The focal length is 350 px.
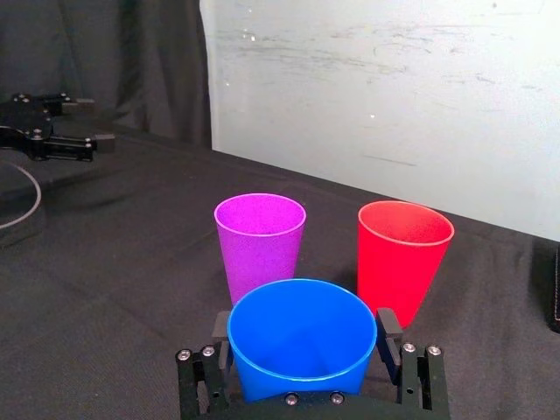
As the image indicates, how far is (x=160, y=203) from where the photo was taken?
0.427 meters

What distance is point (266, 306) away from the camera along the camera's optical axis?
0.176m

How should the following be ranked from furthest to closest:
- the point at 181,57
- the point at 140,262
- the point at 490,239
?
the point at 181,57 > the point at 490,239 > the point at 140,262

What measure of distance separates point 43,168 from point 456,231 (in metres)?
0.579

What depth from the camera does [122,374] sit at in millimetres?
214

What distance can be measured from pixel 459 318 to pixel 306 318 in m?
0.157

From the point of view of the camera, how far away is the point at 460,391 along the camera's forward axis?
0.700ft

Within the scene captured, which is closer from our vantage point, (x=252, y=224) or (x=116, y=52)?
(x=252, y=224)

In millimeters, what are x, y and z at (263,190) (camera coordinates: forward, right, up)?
(474, -27, 35)

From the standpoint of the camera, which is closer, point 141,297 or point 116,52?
point 141,297

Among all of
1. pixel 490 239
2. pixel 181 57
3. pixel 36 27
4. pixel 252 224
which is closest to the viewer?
pixel 252 224

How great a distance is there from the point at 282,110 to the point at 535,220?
58.2 cm

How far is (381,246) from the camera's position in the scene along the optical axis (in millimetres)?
220

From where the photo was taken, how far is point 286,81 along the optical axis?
0.809 m

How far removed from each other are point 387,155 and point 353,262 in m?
0.475

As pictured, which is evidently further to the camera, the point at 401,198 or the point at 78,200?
the point at 401,198

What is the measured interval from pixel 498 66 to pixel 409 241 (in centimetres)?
49.8

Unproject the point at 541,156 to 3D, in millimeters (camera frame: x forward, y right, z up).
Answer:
(598, 452, 104)

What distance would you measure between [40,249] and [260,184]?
10.65 inches

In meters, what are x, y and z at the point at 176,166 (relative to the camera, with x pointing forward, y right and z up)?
(0.544, -0.169, 0.077)

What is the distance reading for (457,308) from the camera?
0.922 feet

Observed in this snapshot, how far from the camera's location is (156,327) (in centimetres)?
24.9

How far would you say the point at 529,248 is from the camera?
0.365 meters
